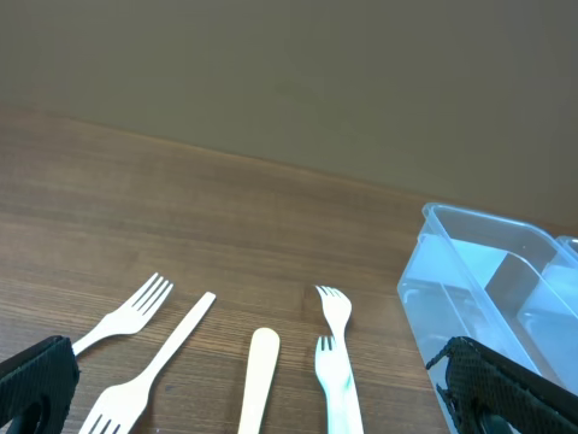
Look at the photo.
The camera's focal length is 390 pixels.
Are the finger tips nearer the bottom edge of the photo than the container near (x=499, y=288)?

Yes.

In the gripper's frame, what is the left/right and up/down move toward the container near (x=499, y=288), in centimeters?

Right 25.2 centimetres, down 17.8 centimetres.

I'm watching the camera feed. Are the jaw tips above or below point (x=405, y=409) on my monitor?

Above.

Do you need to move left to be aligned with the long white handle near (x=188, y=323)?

Yes.

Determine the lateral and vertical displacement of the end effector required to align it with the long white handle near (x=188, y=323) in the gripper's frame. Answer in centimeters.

Left 6.0 centimetres, down 14.1 centimetres.

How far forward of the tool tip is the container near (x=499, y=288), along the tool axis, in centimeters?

26.9 centimetres.

